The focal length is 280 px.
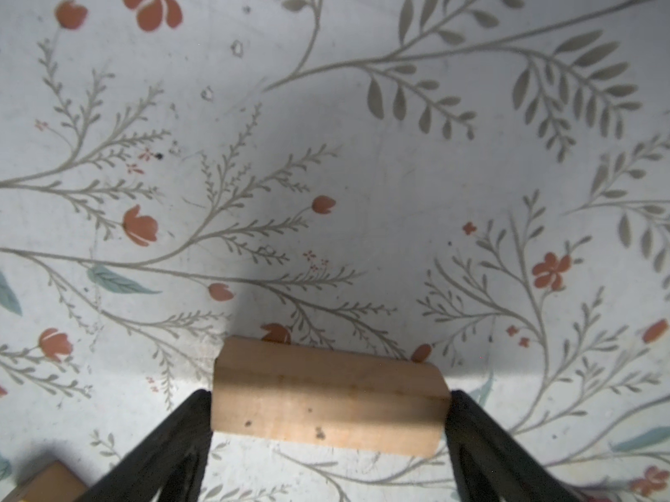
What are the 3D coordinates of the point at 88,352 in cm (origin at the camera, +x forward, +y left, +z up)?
(9.9, 8.8, -3.4)

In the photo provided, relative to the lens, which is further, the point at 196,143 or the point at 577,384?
the point at 577,384

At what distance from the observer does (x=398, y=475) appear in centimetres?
11.7

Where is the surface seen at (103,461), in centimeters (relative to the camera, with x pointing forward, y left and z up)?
(11.1, 9.2, -7.8)

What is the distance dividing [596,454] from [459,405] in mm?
81

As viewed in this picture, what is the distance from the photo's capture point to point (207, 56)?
7.7cm

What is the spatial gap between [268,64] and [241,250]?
5.2 centimetres

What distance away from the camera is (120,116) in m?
0.080

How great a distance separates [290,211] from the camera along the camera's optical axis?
0.292 ft

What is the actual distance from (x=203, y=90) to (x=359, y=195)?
2.11 inches

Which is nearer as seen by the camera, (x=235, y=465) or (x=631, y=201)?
(x=631, y=201)

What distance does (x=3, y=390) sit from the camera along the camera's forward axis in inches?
4.02

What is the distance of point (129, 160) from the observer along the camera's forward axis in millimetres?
83

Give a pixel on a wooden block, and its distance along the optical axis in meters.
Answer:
[312, 377], 0.090 meters

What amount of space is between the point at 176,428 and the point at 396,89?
10.6 cm

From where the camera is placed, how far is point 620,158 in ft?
0.290

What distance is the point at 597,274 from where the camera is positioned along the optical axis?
98mm
